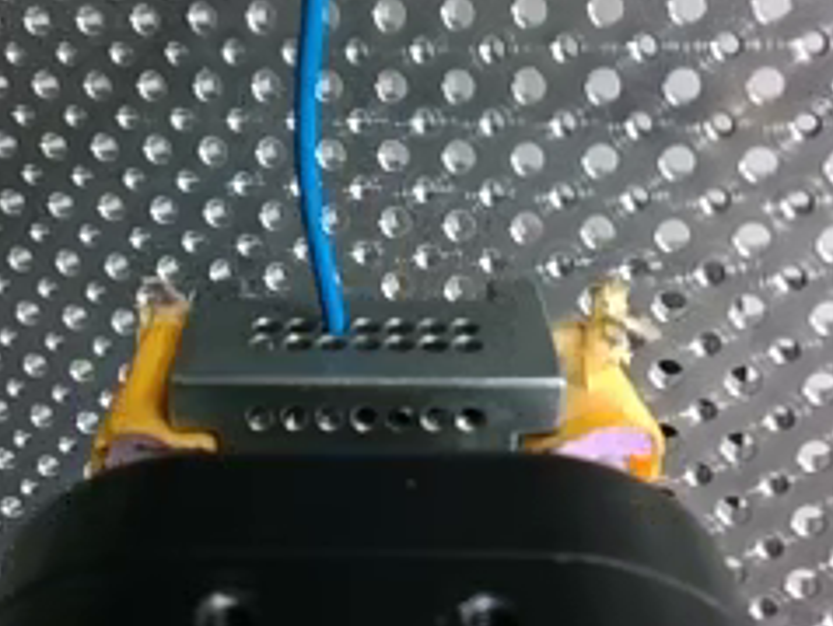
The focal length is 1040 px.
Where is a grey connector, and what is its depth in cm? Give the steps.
Pixel: (323, 396)
Edges: (173, 365), (558, 365)
Apparent size = 558 - 173 = 385 px
Actual size ≈ 4.2 cm
Distance from the camera = focal length × actual size / apparent size = 1040 × 4.2 / 385 = 11.3 cm
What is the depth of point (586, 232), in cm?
29.5
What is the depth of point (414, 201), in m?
0.311
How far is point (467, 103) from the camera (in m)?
0.296
